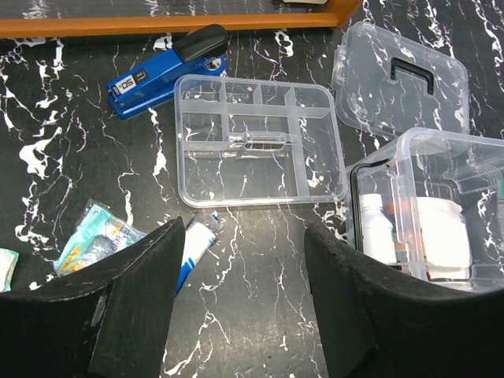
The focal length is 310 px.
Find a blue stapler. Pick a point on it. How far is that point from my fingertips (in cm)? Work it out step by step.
Where the fingertips would meet: pixel (242, 230), depth: about 14.9 cm
Blue stapler: pixel (144, 87), depth: about 32.6 cm
Ahead = object depth - fingertip depth = 32.6 - 14.9 = 17.7 cm
Right of the fingertips: about -10.6 cm
Down from the fingertips: about -12.9 cm
Distance = sqrt(ahead^2 + right^2 + down^2) = sqrt(17.7^2 + (-10.6)^2 + (-12.9)^2) = 24.3 cm
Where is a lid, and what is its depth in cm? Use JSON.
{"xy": [396, 84], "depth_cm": 47.7}
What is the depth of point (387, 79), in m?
0.448
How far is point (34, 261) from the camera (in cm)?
29.4
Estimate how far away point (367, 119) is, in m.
0.445
